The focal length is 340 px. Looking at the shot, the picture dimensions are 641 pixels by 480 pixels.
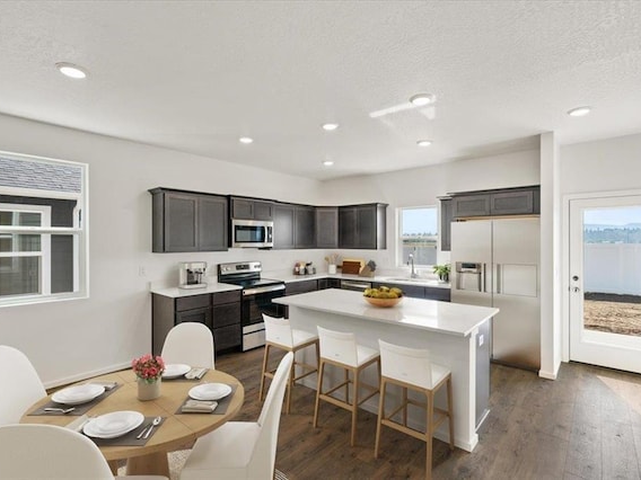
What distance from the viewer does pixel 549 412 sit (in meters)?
2.98

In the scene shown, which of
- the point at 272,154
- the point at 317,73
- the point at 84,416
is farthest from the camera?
the point at 272,154

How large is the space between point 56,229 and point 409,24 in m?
3.89

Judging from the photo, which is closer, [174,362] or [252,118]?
[174,362]

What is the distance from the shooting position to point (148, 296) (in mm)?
4357

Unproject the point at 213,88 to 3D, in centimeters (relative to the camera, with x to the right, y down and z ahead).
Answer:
(-83, -118, 268)

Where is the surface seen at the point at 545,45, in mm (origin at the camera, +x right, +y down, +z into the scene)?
(1346, -1163, 2028)

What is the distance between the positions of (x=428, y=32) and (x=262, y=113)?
1.72 m

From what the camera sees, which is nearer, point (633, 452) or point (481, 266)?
point (633, 452)

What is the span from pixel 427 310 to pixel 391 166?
3107 mm

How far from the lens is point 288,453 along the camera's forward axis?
2.49 meters

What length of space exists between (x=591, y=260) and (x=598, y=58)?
2.82 m

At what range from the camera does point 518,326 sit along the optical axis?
4.05 metres

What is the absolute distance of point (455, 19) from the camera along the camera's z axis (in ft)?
5.95

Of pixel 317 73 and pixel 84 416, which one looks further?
pixel 317 73

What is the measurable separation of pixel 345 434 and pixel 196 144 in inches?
142

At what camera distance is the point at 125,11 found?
5.88 ft

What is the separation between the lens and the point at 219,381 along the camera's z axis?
2091 mm

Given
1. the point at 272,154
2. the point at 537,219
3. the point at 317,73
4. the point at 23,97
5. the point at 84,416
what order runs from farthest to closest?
the point at 272,154 > the point at 537,219 > the point at 23,97 > the point at 317,73 > the point at 84,416

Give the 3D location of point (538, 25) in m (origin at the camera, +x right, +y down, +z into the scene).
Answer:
(1.19, -1.17, 1.85)

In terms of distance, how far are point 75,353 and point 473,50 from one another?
461 centimetres

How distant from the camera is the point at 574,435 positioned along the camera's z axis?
264 centimetres

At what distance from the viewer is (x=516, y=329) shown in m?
4.06
